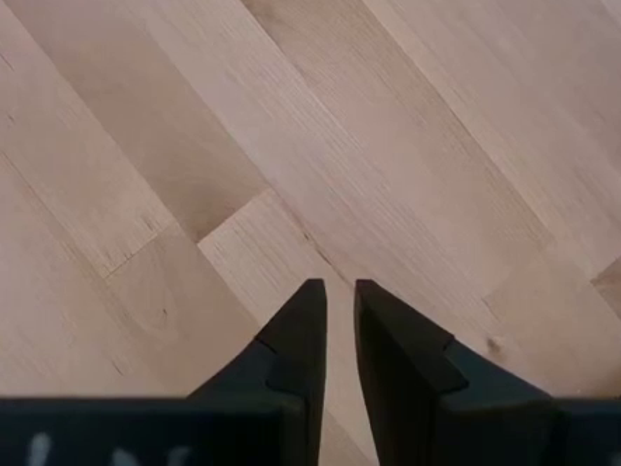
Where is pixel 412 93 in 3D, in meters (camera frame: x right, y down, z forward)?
(0.051, -0.070, 0.225)

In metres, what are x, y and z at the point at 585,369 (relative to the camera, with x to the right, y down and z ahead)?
(0.137, 0.068, 0.228)

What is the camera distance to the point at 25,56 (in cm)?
21.8

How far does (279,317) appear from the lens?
0.270 ft

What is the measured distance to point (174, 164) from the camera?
8.70 inches

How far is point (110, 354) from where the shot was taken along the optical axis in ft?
0.718

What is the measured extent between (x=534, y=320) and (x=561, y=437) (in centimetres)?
21.5

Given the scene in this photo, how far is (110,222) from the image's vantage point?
0.720ft

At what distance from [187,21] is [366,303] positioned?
0.191 meters

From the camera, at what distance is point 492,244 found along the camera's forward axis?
0.743ft

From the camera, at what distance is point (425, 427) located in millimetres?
63

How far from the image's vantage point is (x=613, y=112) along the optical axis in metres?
0.229

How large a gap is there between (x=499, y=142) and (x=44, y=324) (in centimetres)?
24.2

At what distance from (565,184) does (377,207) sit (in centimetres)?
9.6

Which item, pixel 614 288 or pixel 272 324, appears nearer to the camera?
pixel 272 324

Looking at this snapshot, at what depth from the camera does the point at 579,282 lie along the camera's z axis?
228 mm

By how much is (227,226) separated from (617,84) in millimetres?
209

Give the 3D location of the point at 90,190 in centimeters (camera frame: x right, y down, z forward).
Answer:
(-10.8, -2.1, 21.9)
